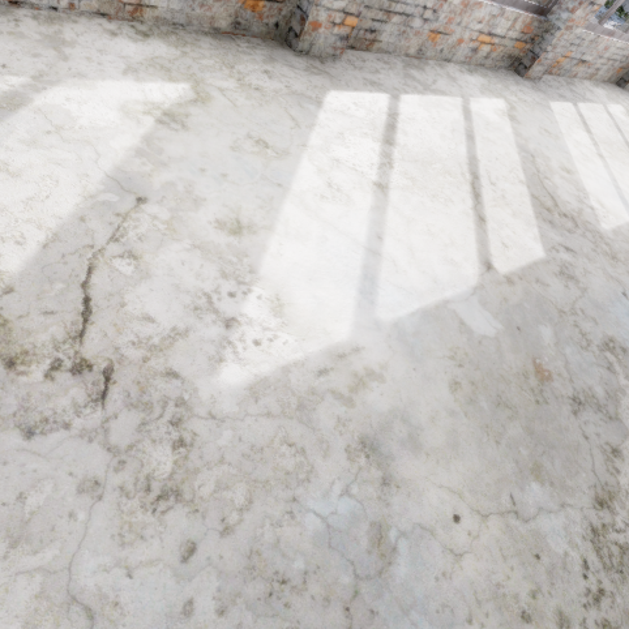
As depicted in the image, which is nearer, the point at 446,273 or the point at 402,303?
the point at 402,303

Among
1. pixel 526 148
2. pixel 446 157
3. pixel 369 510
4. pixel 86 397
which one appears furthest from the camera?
pixel 526 148

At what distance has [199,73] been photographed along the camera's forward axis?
3.07 meters

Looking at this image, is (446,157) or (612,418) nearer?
(612,418)

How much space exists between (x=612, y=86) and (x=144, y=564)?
11.7 m

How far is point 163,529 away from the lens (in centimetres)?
138

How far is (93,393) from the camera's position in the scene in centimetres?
152

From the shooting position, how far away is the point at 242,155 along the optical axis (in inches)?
107

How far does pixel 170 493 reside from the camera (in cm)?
144

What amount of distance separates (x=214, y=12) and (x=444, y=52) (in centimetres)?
332

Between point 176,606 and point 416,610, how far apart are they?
2.94ft

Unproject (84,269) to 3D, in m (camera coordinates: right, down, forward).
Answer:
(-1.03, -0.20, 1.79)

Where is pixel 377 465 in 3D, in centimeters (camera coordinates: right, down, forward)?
(27, 67, 187)

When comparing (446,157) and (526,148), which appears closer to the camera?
(446,157)

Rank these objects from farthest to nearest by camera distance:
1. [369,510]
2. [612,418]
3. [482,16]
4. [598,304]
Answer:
[482,16] → [598,304] → [612,418] → [369,510]

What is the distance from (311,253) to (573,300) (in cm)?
226

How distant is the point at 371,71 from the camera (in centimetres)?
444

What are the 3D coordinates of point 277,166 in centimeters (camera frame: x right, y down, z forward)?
(-26, -100, 281)

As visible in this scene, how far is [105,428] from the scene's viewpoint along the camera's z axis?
4.82 feet

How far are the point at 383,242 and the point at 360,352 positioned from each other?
95 cm

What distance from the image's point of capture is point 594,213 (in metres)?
4.66

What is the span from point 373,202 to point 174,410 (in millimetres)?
2095

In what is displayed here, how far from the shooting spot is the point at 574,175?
16.7ft
